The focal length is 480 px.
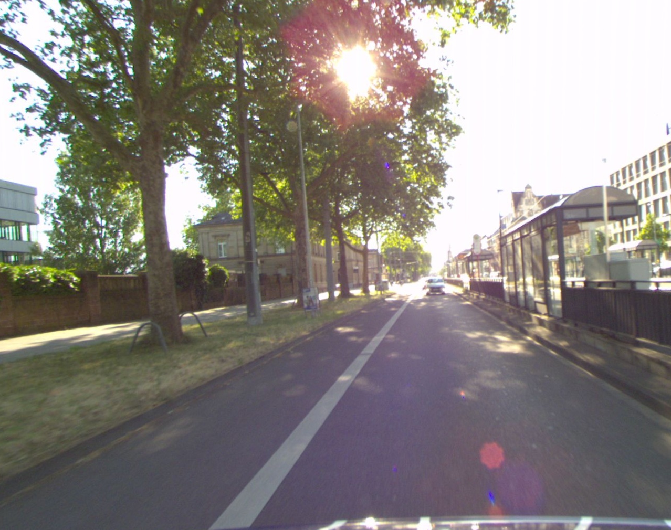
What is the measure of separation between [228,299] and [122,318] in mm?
12377

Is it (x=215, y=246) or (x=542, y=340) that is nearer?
(x=542, y=340)

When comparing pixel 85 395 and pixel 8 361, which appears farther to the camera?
pixel 8 361

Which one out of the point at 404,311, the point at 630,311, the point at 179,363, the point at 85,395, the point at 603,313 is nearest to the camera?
the point at 630,311

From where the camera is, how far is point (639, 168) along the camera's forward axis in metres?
71.1

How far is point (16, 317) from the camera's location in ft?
66.5

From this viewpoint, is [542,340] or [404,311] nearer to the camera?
[542,340]

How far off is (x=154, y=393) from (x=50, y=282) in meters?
16.2

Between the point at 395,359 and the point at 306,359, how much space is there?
1.96 metres

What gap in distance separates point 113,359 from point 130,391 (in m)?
4.48

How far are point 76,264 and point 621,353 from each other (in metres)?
50.2

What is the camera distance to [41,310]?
2147cm

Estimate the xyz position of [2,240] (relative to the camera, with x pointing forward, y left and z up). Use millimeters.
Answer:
(64672, 37462, 2705)

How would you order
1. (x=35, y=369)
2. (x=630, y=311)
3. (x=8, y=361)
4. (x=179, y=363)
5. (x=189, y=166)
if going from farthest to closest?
(x=189, y=166) > (x=8, y=361) > (x=35, y=369) > (x=179, y=363) > (x=630, y=311)

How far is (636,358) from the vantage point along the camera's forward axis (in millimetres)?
5911

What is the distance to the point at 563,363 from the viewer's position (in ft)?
25.1

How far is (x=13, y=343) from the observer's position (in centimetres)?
1859

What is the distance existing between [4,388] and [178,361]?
2.72 metres

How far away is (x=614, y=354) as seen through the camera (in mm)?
6464

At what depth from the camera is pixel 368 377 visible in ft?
25.9

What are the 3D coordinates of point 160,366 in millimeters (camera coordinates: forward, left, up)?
(10380, 3317, -2053)

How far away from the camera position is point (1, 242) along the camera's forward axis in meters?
64.6

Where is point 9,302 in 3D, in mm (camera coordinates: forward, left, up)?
(19969, 11386, -1412)
